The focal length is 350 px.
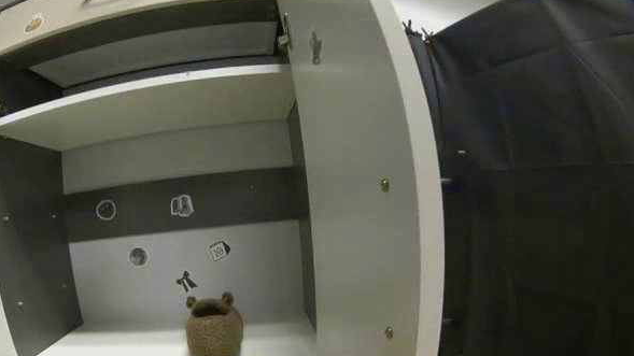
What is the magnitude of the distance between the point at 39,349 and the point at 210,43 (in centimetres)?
72.1

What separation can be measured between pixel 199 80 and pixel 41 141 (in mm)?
354

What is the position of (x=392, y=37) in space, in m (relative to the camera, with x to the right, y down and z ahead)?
(0.045, -0.090, 0.176)

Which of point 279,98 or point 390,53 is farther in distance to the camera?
point 279,98

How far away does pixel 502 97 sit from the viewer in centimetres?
95.4

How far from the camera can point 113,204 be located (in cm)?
62.9

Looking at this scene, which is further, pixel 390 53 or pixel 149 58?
pixel 149 58

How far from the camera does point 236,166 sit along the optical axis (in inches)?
27.52

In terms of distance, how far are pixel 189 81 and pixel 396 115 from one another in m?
0.344

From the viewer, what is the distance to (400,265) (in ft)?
0.581

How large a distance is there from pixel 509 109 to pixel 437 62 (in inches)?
16.32

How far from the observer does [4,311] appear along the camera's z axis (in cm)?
31.7

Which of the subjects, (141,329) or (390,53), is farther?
(141,329)

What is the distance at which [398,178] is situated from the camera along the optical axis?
0.596ft

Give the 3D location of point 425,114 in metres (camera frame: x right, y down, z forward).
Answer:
(0.056, -0.039, 0.170)

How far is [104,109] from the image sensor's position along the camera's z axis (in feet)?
1.486

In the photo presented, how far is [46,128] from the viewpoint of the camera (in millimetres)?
445

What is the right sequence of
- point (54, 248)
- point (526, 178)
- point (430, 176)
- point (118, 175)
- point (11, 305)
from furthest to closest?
point (526, 178) → point (118, 175) → point (54, 248) → point (11, 305) → point (430, 176)

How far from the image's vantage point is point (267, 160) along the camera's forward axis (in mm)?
713

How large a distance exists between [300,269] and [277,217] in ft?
0.429

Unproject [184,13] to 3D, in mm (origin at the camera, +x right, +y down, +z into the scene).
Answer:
(-182, -312, 468)

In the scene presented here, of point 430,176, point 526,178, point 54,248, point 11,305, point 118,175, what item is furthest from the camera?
point 526,178

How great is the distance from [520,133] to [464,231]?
1.369ft
